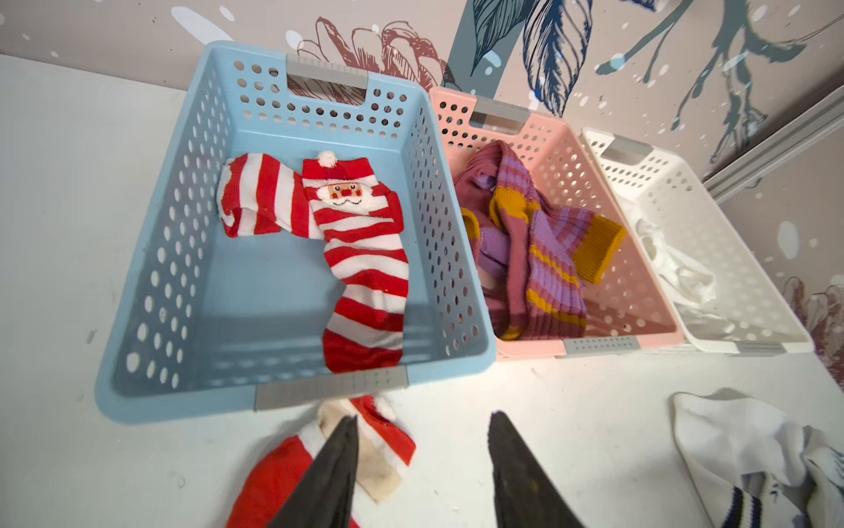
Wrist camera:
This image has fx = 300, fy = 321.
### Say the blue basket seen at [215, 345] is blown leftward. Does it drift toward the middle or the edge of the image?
the edge

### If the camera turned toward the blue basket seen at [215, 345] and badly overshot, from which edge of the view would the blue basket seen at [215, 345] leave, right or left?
right

